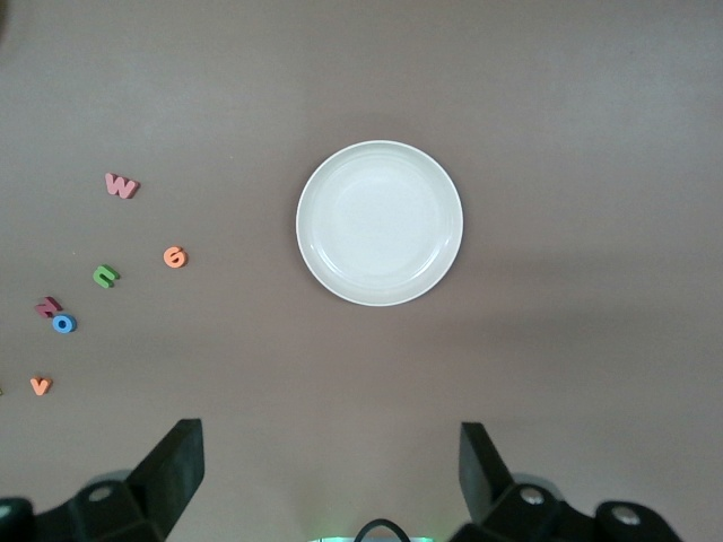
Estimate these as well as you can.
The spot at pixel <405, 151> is 1.9cm above the table.
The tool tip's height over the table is 39.8cm.
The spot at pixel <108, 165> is 0.0cm above the table.
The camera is 54.3cm above the table.
